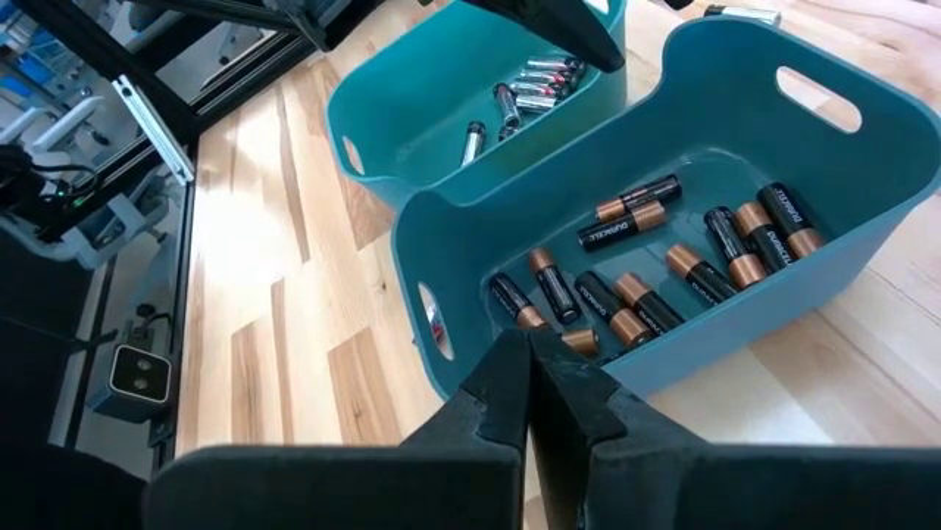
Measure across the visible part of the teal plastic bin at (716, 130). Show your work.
Physical size ≈ 20.4 cm
Edge pixels: (427, 371), (881, 82)
Apparent size = √((881 - 427)² + (371 - 82)²) = 538 px
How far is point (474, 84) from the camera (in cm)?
40.8
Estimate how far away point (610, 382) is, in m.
0.078
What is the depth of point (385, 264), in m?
0.362
